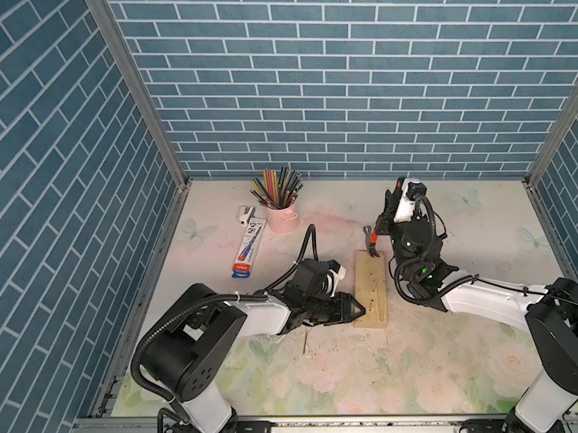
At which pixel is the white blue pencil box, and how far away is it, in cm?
(243, 263), 100.9 cm
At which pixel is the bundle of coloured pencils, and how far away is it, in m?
(273, 189), 1.044 m
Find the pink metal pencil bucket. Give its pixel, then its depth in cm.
(282, 222), 103.2 cm
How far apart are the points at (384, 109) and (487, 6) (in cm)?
35.1
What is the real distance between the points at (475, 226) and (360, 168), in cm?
40.9
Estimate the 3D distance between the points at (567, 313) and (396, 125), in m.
0.729
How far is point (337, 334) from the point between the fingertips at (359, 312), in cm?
7.5
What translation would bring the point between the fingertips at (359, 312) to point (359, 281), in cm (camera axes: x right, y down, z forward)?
0.2, -6.8, 5.1
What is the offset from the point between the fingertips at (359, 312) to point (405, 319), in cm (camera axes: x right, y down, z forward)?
11.7, 2.3, 2.6
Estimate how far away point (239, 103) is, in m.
1.052
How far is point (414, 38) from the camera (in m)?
0.914
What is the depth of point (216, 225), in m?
1.110
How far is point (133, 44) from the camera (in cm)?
91.8
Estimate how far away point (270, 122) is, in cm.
110.0
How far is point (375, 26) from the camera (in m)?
0.881
